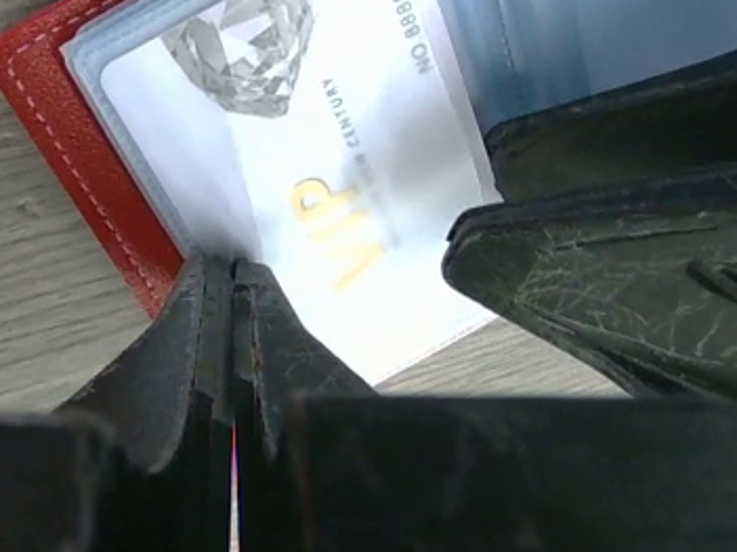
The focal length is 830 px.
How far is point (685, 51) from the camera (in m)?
0.155
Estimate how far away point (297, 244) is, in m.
0.147
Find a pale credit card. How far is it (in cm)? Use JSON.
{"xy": [301, 120], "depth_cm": 13.8}
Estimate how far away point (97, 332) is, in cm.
15.8
